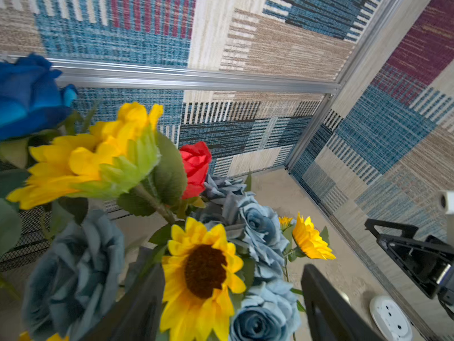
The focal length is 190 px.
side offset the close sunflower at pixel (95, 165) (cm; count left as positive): +7.8
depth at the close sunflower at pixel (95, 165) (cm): 10.3
